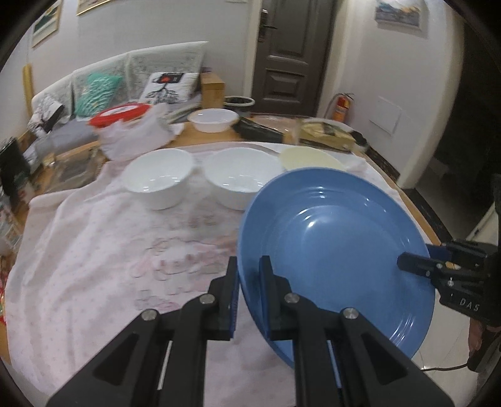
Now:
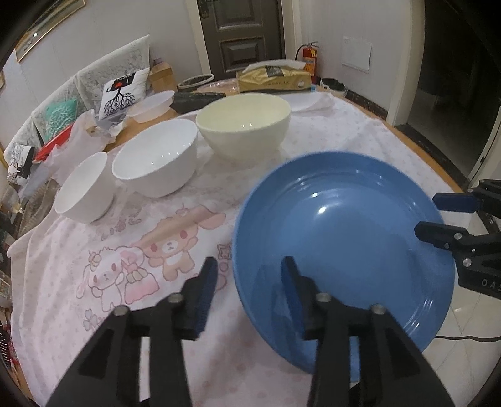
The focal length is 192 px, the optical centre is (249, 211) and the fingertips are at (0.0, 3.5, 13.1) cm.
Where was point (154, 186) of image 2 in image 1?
[236, 200]
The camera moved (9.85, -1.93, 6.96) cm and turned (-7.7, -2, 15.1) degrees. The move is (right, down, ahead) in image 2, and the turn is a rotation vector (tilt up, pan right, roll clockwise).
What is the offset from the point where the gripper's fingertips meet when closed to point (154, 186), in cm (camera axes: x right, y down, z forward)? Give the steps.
Match in image 1: (236, 200)
Lens distortion: too large to triangulate
Depth ≈ 19.3 cm
Right of the camera ≈ -10.6 cm
Down from the camera ≈ -2.7 cm
From the fingertips = (right, down, depth) − fingertips = (-10.6, -2.7, 19.3) − (0.0, 3.5, 13.1) = (-10.6, -6.2, 6.2) cm
If I closed now, would that point be between the fingertips? no
